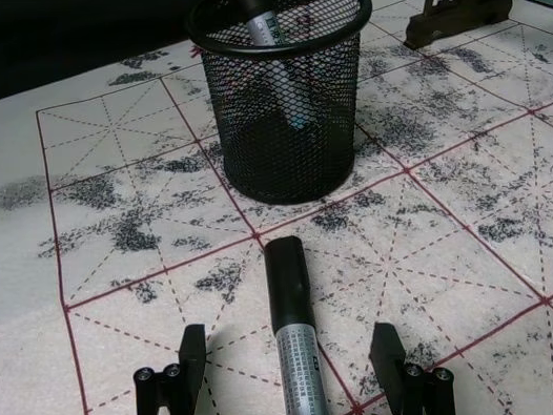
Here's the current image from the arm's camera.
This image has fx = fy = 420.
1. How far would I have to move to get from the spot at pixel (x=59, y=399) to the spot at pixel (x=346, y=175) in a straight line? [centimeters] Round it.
I get 18 centimeters.
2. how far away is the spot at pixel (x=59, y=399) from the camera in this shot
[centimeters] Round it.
Around 17 centimeters.
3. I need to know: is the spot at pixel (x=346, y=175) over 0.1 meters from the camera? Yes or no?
Yes
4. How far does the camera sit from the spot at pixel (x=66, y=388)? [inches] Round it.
Estimated at 7 inches.
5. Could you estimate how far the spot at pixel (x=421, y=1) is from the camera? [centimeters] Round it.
About 41 centimeters from the camera.
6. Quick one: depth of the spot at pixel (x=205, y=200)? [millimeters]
Around 248 millimeters.
